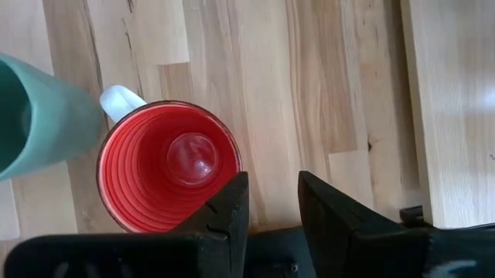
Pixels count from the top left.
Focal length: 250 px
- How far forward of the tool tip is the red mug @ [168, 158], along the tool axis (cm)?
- The red mug @ [168, 158] is 12 cm ahead.
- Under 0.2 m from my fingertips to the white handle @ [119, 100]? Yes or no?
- Yes.
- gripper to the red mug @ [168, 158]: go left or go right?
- The red mug @ [168, 158]? left.
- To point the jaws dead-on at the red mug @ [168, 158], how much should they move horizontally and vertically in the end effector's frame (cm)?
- It's 9 cm left and 4 cm down.
